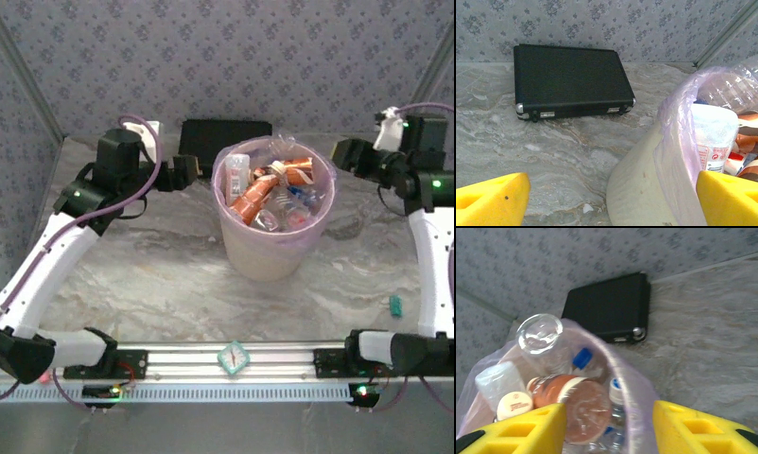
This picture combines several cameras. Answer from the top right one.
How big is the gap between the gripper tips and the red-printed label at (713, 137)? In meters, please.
0.127 meters
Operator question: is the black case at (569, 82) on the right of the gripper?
no
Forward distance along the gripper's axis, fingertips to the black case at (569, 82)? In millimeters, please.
381 millimeters
